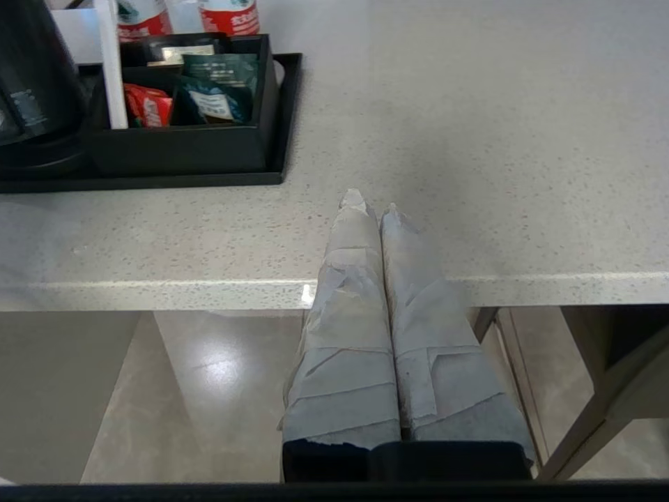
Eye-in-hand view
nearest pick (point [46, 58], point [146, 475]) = point [46, 58]
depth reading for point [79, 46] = 59.3cm
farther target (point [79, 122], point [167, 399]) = point [167, 399]
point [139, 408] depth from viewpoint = 119.7cm
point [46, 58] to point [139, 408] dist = 104.5cm
